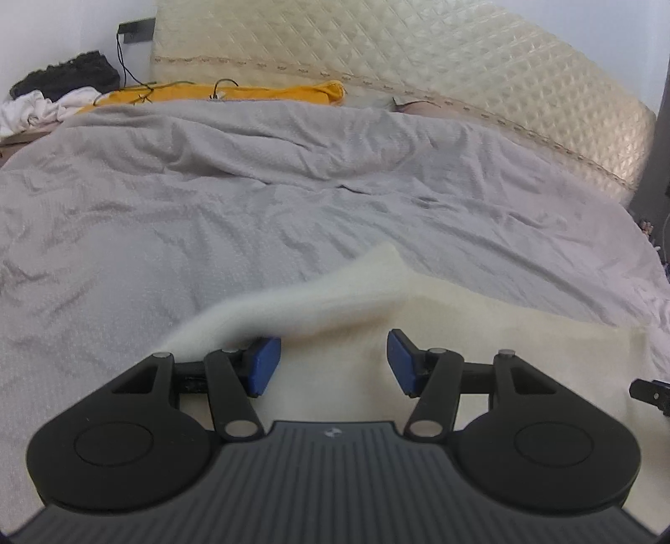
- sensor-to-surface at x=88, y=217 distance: 0.29 m
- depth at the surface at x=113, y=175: 0.37 m
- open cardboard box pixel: Not in view
